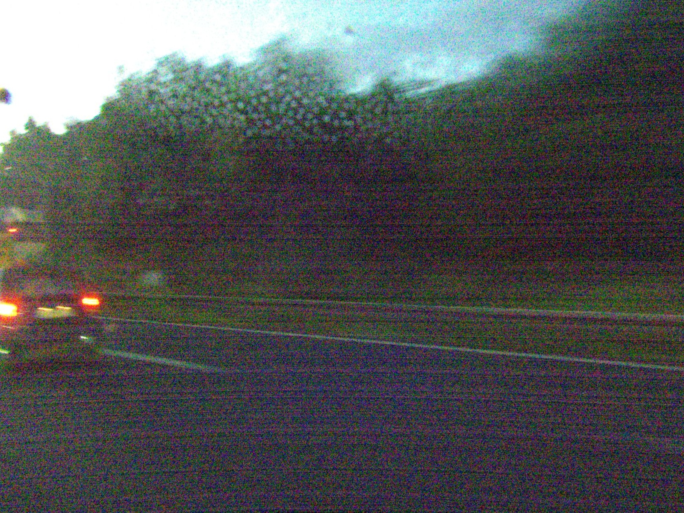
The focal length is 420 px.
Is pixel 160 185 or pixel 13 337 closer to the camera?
pixel 13 337

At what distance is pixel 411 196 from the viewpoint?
16282 mm

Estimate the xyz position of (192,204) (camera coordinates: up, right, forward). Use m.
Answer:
(3.04, -9.07, 25.04)

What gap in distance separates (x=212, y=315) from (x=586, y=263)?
11.3m

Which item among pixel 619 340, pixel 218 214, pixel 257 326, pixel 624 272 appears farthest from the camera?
pixel 218 214

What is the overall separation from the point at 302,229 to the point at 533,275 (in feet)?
34.4

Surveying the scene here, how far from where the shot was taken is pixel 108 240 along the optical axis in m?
28.0

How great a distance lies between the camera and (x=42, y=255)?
91.7 ft

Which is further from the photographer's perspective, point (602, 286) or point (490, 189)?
point (490, 189)

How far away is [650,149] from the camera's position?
499 inches

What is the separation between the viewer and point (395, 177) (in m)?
16.5

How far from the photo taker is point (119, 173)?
2455cm

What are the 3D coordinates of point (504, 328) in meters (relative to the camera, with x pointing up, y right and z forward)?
(-1.62, 3.74, 9.92)

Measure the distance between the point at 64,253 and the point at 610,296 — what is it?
2788cm

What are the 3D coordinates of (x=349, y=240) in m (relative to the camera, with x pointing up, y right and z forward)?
(0.56, 0.26, 15.47)

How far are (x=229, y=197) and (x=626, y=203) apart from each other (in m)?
17.3

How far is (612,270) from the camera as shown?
38.4ft

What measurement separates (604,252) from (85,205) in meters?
27.3

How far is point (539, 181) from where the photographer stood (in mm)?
13051

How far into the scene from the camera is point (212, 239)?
2318 cm

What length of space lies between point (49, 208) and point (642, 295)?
3586 centimetres

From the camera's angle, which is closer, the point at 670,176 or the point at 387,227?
the point at 670,176

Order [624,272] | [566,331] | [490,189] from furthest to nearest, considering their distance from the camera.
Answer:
[490,189] > [624,272] > [566,331]
